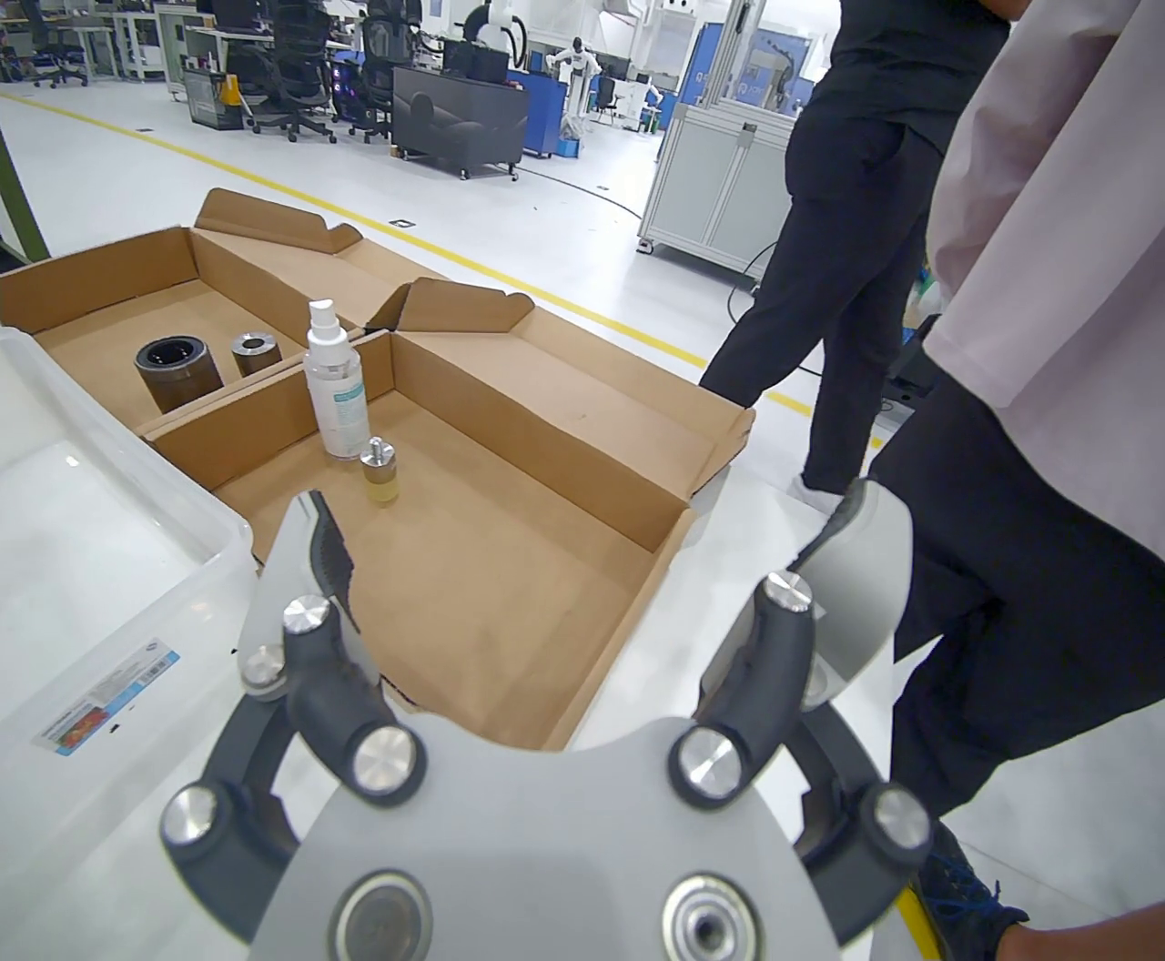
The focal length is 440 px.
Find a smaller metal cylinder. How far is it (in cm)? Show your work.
Location: (257, 355)
Edges: (235, 359), (276, 342)
Apparent size = √((276 − 235)² + (359 − 342)²) = 44 px
Actual size ≈ 3.7 cm
Depth = focal length × actual size ÷ apparent size = 440 × 3.7 ÷ 44 = 37.0 cm
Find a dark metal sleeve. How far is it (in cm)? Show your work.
Location: (176, 372)
Edges: (145, 383), (211, 354)
Apparent size = √((211 − 145)² + (383 − 354)²) = 72 px
Actual size ≈ 5.3 cm
Depth = focal length × actual size ÷ apparent size = 440 × 5.3 ÷ 72 = 32.4 cm
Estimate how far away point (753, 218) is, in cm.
253.7
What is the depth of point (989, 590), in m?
0.361
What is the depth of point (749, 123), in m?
2.288
